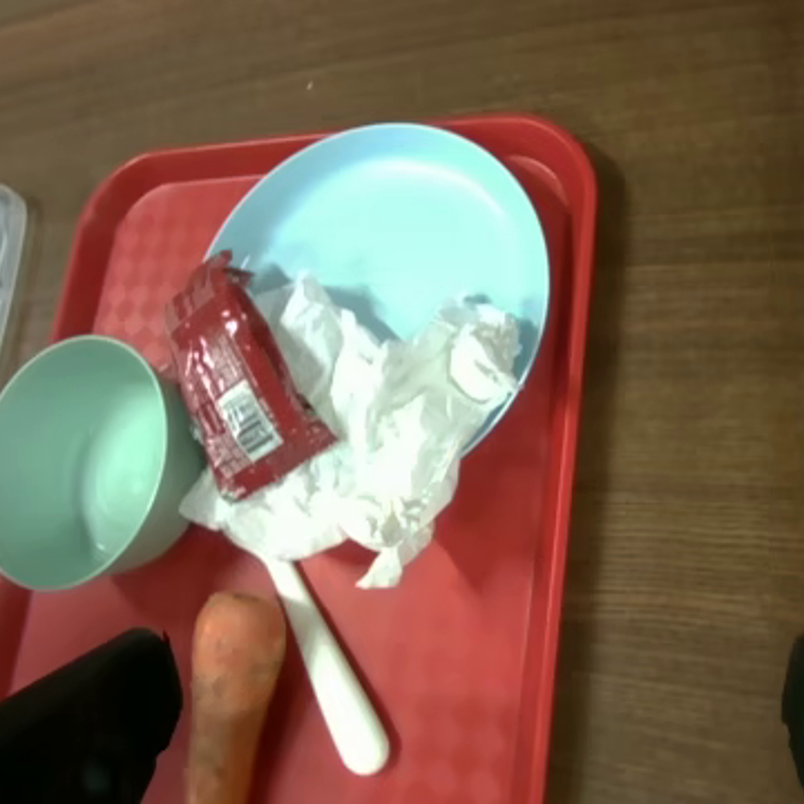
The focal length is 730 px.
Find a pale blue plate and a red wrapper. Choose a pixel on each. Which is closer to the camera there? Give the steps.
Pale blue plate: pixel (396, 213), depth ~ 35.9 cm
Red wrapper: pixel (262, 427), depth ~ 31.2 cm
Compare the depths: 31.2 < 35.9
Closer: red wrapper
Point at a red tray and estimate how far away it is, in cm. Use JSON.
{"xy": [450, 637], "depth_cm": 30.3}
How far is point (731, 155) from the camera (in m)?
0.318
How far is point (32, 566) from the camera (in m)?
0.335
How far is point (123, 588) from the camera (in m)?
0.362
